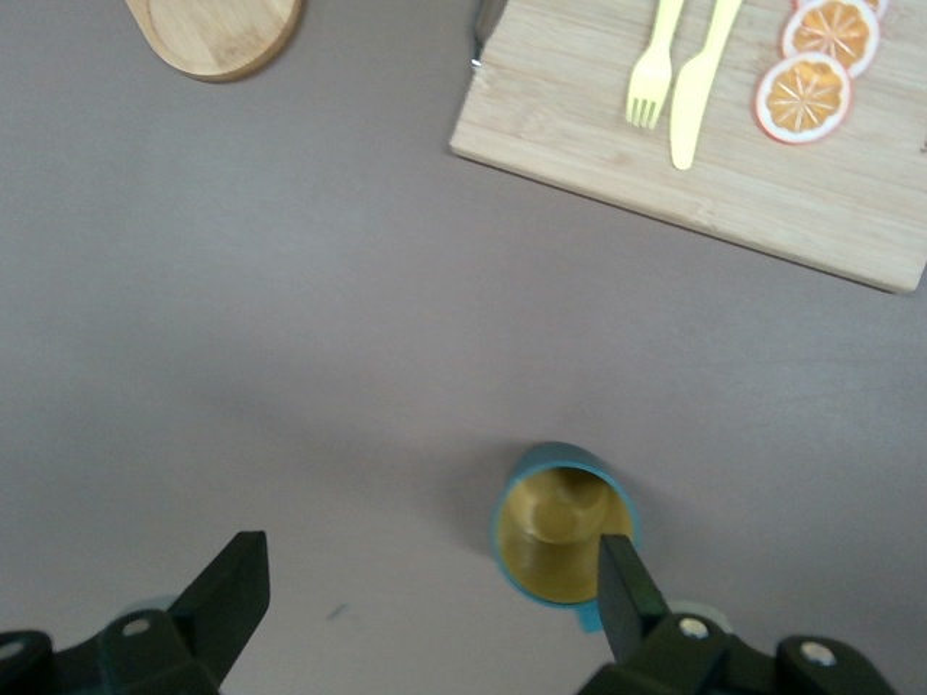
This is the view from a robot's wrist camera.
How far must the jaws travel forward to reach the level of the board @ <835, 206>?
The board @ <835, 206>: 22.0 centimeters.
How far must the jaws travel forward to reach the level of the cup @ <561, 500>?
The cup @ <561, 500>: 23.4 centimeters.
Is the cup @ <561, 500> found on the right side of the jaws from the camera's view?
Yes.
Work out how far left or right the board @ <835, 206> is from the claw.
Close to 25.5 centimeters to the right.
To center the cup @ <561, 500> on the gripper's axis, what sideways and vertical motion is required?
The gripper should go 7.7 centimeters to the right and 6.4 centimeters down.
